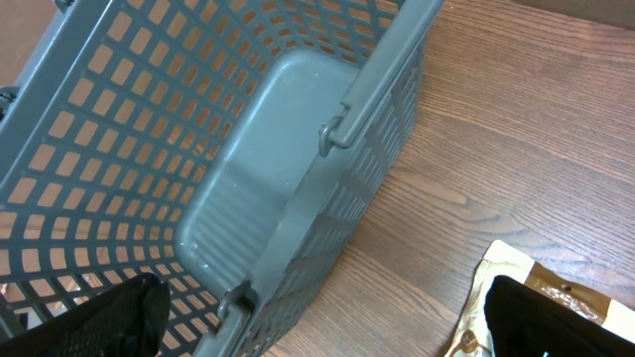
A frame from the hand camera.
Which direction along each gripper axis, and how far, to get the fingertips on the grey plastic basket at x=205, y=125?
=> left: 6.0in, then down: 2.1in, then forward: 13.9in
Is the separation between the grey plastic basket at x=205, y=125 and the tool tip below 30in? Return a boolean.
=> true
